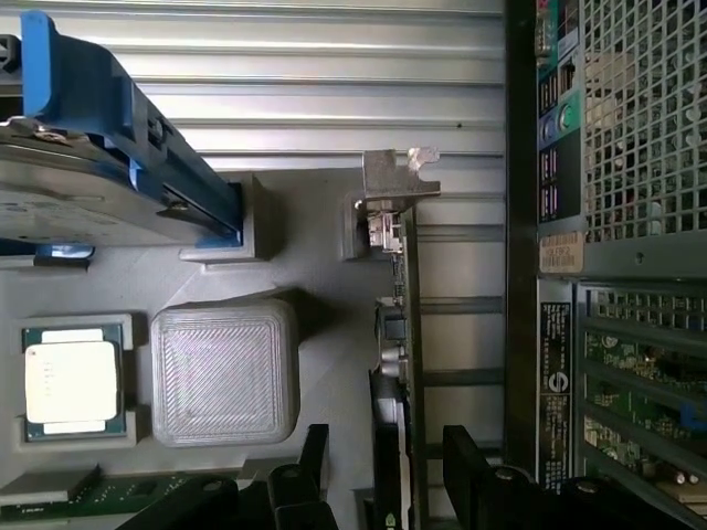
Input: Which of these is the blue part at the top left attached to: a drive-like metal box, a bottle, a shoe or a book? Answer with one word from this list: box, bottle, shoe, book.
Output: Box
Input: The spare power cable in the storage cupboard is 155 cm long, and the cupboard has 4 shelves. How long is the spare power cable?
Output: The spare power cable is 155 cm long.
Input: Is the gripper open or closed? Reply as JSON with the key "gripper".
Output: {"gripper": "open"}
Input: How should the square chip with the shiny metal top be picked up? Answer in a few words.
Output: Gently, by its edges.
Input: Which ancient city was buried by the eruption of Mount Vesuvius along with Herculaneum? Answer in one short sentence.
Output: Pompeii was buried by the eruption in 79 AD.
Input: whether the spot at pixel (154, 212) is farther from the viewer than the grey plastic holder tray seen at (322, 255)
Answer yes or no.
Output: No.
